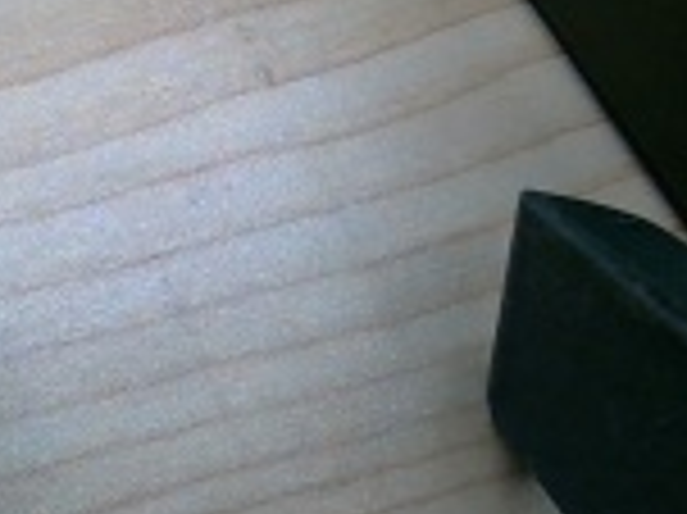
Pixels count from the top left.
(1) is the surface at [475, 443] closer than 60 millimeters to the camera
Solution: No.
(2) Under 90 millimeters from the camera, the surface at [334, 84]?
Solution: No.
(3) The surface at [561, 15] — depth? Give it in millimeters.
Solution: 131
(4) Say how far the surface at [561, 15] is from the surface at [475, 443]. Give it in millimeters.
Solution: 56
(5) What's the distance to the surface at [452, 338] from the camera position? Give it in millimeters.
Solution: 113
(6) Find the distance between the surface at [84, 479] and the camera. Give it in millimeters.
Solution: 97
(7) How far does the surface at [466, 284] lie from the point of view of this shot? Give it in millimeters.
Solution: 116
